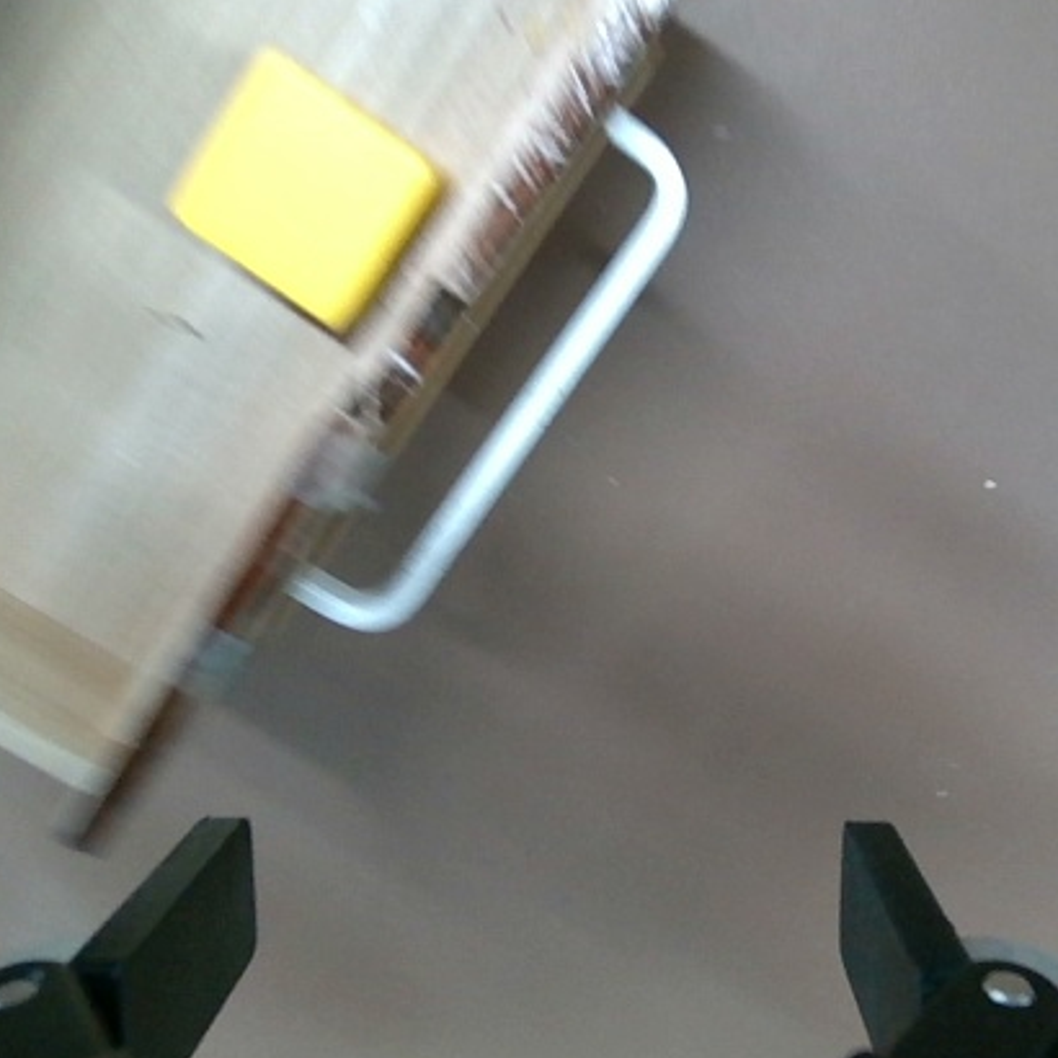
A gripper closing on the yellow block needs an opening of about 2.2in.
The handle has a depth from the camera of 11.2in.
